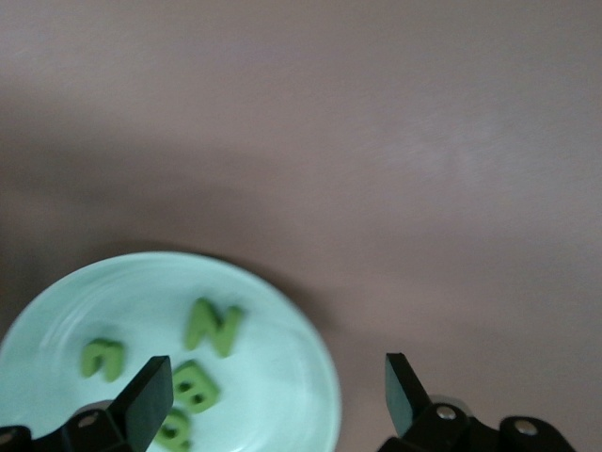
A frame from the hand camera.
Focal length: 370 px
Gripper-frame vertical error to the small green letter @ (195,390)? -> down by 4.7 cm
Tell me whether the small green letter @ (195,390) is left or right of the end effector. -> left
